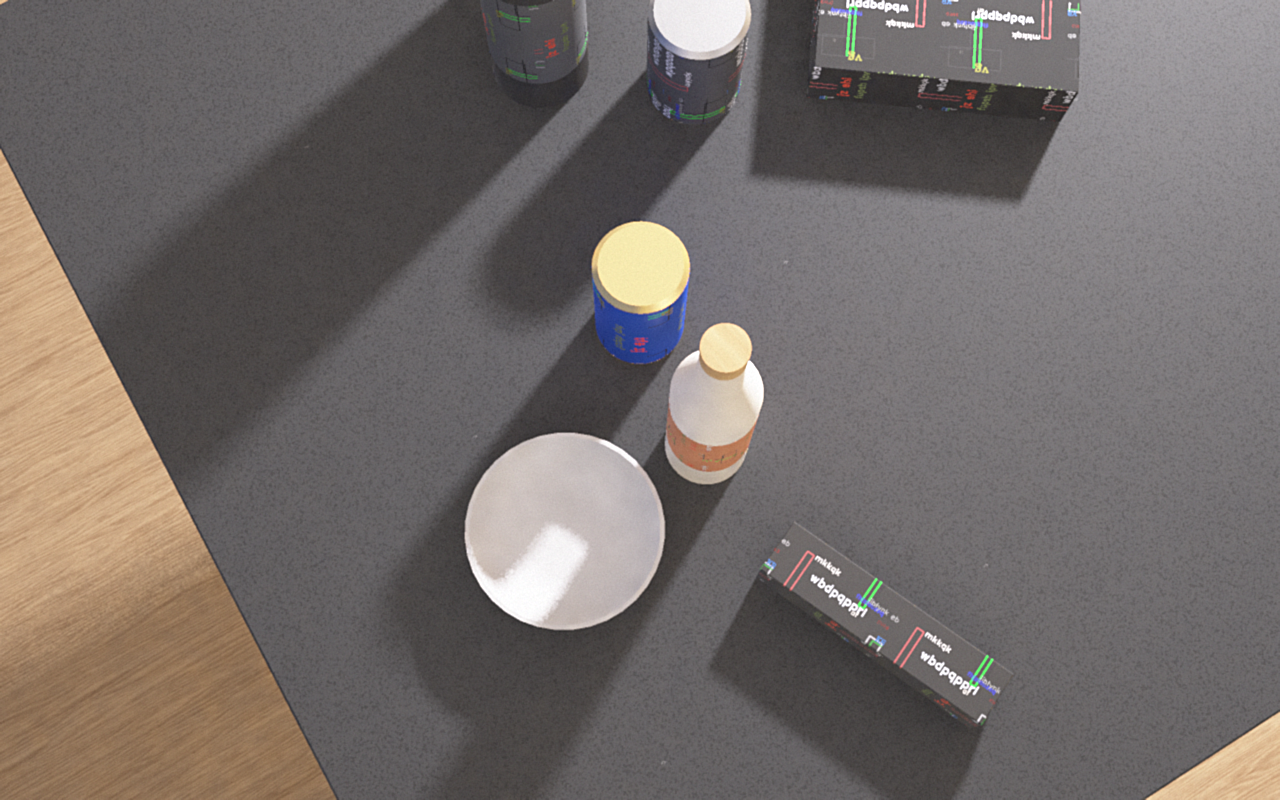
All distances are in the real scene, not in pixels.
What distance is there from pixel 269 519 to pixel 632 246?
0.332 meters

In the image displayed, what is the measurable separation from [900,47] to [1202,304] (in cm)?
30.0

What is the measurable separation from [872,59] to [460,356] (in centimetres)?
38.3

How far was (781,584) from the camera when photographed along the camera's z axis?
1008mm

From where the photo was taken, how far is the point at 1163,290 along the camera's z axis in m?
1.106

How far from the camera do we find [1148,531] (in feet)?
3.463

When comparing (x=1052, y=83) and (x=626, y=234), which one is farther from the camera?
(x=1052, y=83)

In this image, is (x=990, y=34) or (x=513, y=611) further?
(x=990, y=34)

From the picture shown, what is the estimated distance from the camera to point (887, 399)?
3.548ft

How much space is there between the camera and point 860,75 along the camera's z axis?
1106 mm

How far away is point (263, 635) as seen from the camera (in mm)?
1031

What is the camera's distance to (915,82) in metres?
1.107

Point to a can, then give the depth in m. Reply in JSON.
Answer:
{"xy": [640, 291], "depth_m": 0.974}

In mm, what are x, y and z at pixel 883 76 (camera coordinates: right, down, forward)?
(184, -245, 1104)

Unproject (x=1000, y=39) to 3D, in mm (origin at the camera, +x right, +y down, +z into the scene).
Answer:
(274, -274, 1108)

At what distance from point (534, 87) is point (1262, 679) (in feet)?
2.239

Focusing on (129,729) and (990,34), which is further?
(129,729)

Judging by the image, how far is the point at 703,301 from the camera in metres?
1.102
